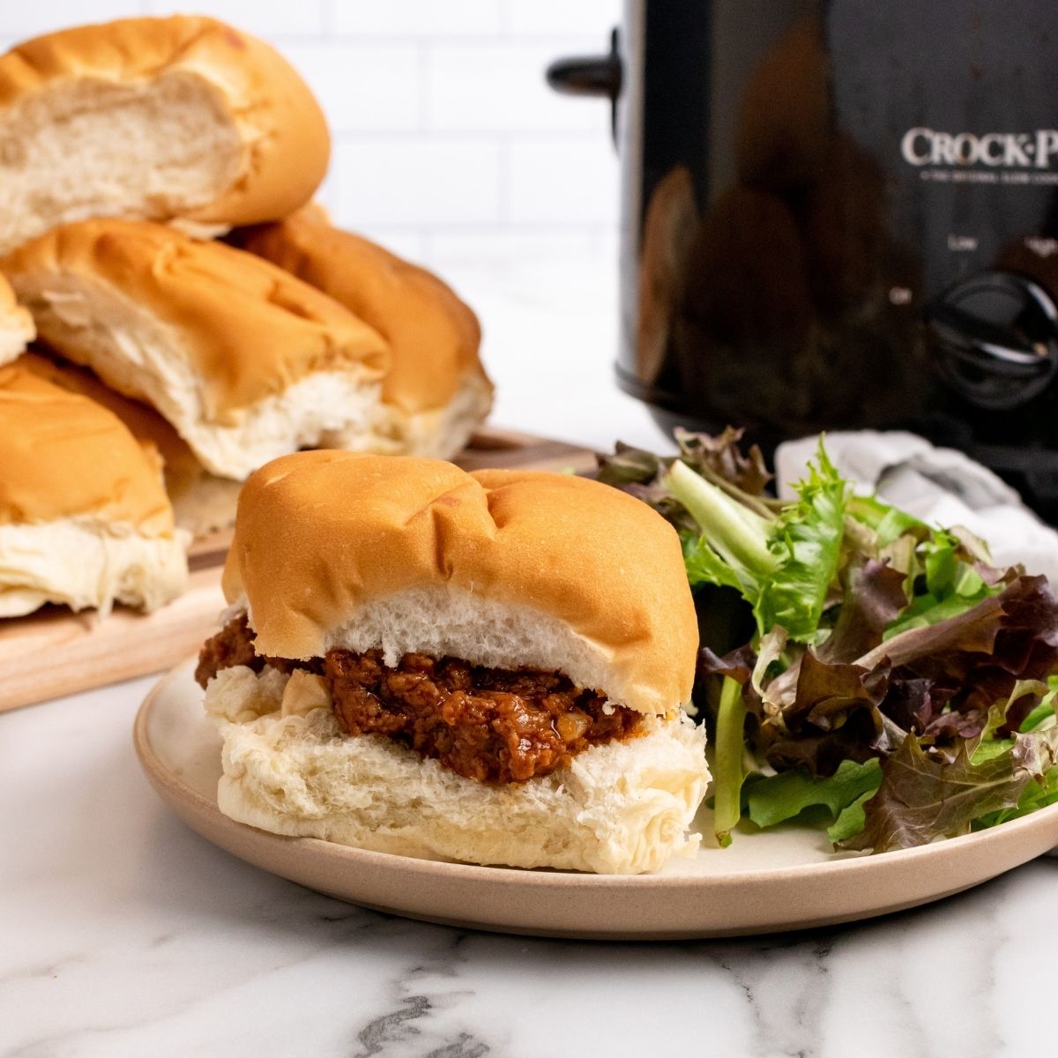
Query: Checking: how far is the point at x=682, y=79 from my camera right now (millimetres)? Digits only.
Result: 643
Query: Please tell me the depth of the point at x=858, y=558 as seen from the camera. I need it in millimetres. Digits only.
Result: 508
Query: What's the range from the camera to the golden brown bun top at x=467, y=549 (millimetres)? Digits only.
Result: 430
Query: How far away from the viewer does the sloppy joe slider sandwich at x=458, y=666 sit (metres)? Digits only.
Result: 0.438
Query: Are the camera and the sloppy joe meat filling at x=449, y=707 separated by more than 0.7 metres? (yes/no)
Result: no
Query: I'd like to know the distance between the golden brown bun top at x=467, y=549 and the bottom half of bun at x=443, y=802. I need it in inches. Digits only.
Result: 1.8
